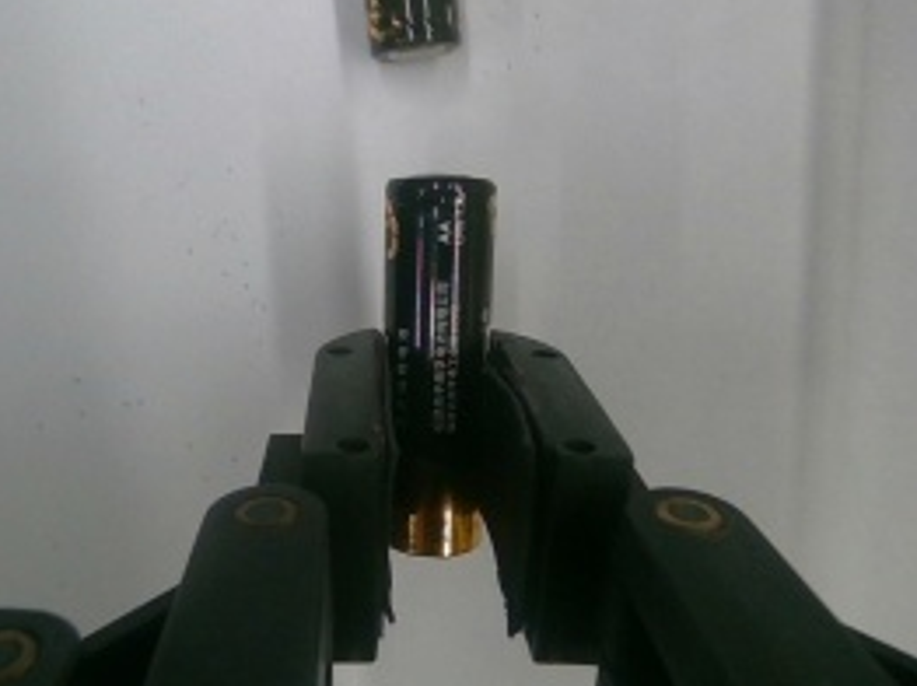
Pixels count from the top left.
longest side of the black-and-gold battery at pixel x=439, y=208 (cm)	4.9
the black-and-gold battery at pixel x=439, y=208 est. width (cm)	1.2
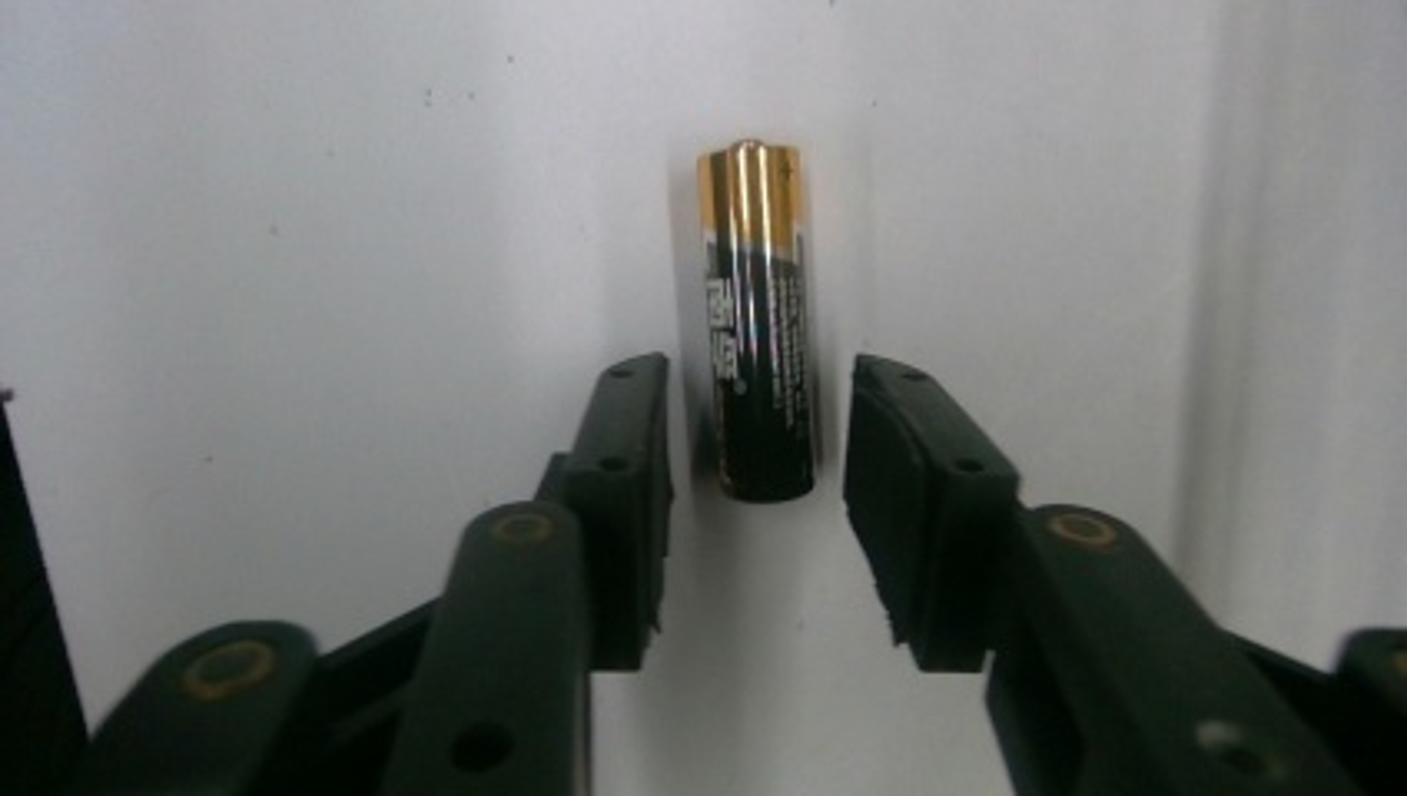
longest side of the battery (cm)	4.9
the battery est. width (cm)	1.3
